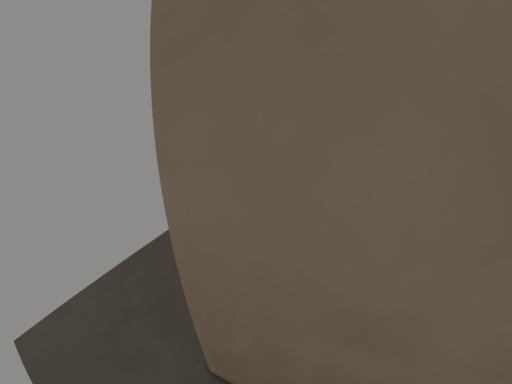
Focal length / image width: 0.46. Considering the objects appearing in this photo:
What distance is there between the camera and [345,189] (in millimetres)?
223

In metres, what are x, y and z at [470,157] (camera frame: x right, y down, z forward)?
(0.191, -0.031, 0.147)

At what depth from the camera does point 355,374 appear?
0.334 m

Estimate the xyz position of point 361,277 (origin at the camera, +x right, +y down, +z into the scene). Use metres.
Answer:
(0.127, 0.103, 0.252)

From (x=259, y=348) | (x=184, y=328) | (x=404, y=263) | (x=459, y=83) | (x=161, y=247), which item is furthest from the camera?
(x=161, y=247)

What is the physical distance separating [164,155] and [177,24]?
19.1 cm

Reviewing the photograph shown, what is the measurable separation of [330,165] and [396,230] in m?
0.097

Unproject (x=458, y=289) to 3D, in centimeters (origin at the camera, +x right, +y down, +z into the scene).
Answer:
(24.0, 11.5, 18.9)

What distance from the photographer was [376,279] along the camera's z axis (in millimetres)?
242

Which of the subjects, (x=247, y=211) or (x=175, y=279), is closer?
(x=247, y=211)

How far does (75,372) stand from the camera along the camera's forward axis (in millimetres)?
579

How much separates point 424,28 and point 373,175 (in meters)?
0.146

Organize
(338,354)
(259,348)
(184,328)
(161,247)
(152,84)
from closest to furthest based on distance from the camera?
1. (152,84)
2. (338,354)
3. (259,348)
4. (184,328)
5. (161,247)

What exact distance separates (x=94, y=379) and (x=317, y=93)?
118.7 cm

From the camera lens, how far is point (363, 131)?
19.3cm

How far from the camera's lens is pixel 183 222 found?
0.376 meters

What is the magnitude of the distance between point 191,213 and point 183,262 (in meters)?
0.135

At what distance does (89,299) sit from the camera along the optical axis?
0.954m

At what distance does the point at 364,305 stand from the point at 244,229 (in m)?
0.194

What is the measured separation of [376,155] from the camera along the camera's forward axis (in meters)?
0.195

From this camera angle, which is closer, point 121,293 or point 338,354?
point 338,354

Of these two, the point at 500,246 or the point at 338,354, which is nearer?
the point at 500,246

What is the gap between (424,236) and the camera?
19.6 cm
